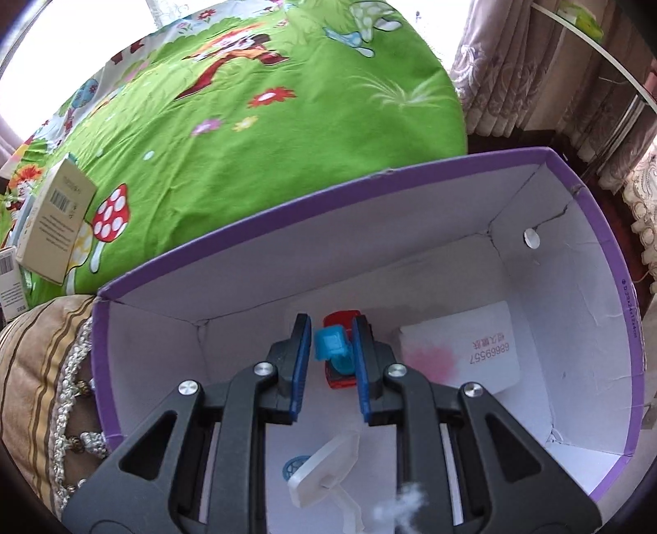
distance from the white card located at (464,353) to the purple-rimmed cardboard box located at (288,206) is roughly 14.3 centimetres
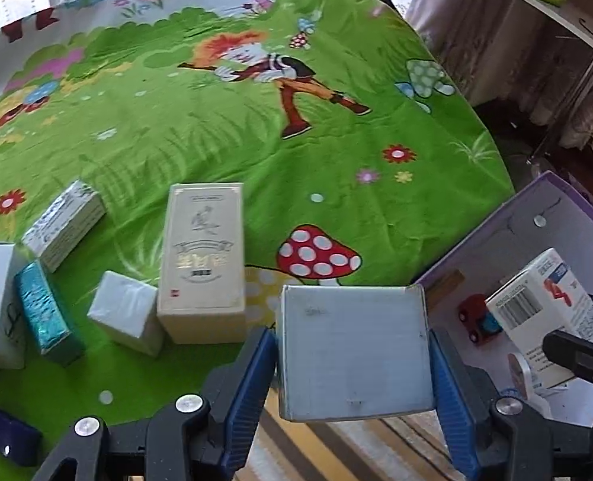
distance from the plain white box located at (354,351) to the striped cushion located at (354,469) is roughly 7.8 centimetres
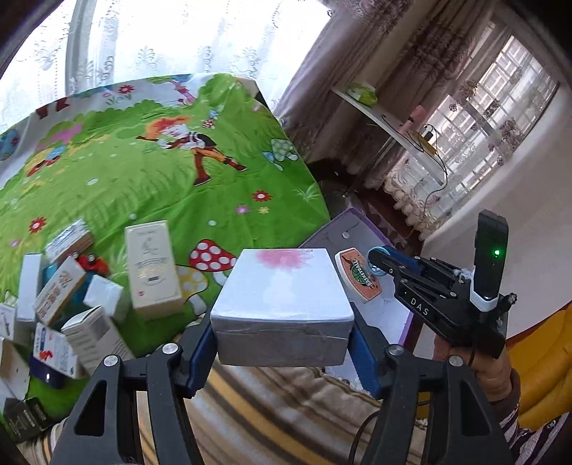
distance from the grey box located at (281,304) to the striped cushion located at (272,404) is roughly 10.5 centimetres
